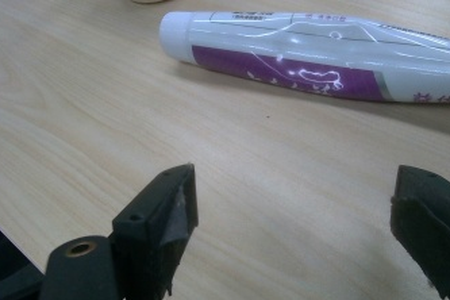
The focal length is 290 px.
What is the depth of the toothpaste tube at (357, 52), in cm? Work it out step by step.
True size ≈ 3.7 cm
Opposite edges: (352, 98), (361, 18)
Apparent size = √((361 - 352)² + (98 - 18)²) = 81 px
Depth = focal length × true size / apparent size = 290 × 3.7 / 81 = 13.2 cm
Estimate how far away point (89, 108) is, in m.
0.180
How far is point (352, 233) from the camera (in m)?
0.124
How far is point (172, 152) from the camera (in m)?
0.156
